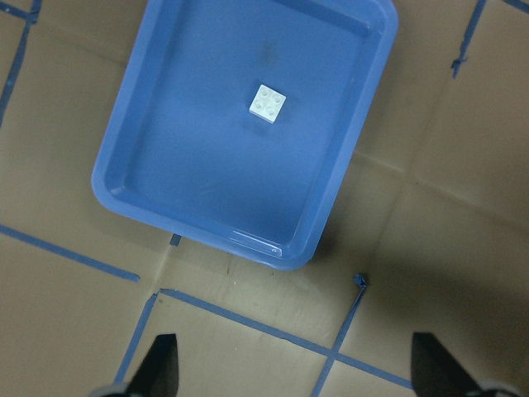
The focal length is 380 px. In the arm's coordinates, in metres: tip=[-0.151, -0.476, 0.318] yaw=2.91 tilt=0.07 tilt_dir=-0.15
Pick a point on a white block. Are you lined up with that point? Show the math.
White block: at (267, 103)
Where the gripper would land: (295, 218)
Error right in the image: about -0.030 m
Error up in the image: about 0.133 m
Image right, in the arm's axes = (cos(yaw), sin(yaw)) = (cos(2.91), sin(2.91)) = (-0.973, 0.230)
Image up, in the arm's axes = (-sin(yaw), cos(yaw)) = (-0.230, -0.973)
Move = error right * image right + error up * image up = -0.030 * (-0.973, 0.230) + 0.133 * (-0.230, -0.973) = (-0.001, -0.136) m
New position = tip + move = (-0.151, -0.476) + (-0.001, -0.136) = (-0.152, -0.612) m
Distance to move = sqrt((-0.001)^2 + (-0.136)^2) = 0.136 m
Lined up (within 0.02 m)? 0.136 >= 0.02, so no
